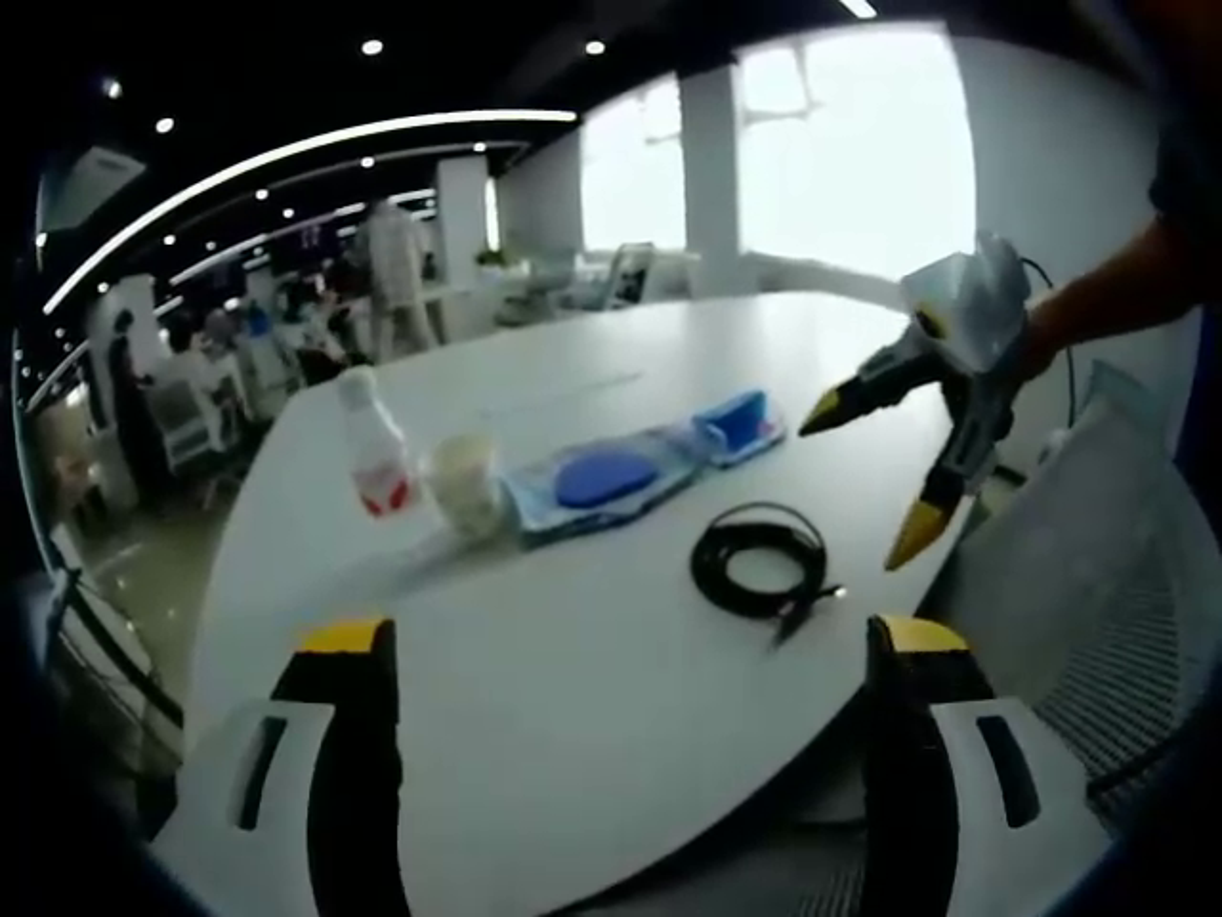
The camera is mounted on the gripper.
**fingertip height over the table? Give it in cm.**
I'd estimate 13.4 centimeters.

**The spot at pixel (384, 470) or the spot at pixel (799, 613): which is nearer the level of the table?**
It's the spot at pixel (799, 613).

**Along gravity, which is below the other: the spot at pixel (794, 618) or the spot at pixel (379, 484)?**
The spot at pixel (794, 618) is lower.

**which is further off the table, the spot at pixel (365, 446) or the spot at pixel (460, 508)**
The spot at pixel (365, 446) is higher.

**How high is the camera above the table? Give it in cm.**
It's 24.0 centimeters up.

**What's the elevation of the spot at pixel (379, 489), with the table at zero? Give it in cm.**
It's 8.7 centimeters up.

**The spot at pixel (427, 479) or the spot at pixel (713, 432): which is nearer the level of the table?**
The spot at pixel (713, 432) is lower.

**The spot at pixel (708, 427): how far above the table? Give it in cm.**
It's 3.4 centimeters up.

